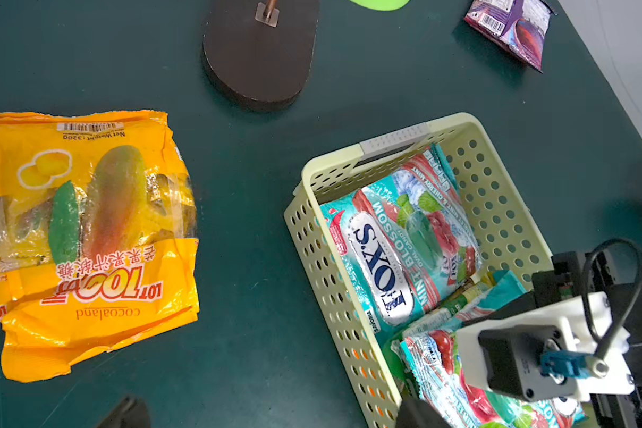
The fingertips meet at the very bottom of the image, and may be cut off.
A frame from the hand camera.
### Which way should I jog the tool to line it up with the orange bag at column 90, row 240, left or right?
Left.

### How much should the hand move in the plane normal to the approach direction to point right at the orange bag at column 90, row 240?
Left: 5.2 inches, down: 1.6 inches.

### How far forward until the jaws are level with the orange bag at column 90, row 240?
6.3 inches.

